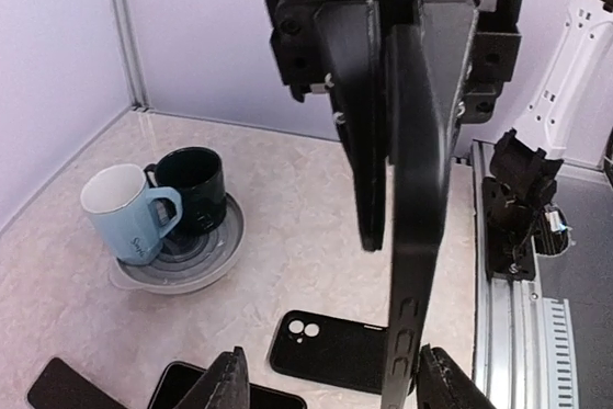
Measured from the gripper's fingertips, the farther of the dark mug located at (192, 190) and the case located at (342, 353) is the dark mug.
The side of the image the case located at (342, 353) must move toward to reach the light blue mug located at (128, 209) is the left.
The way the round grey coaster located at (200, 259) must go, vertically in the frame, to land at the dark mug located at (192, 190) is up.
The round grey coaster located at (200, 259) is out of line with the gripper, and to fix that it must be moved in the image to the right.
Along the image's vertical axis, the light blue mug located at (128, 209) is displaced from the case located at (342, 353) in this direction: up.
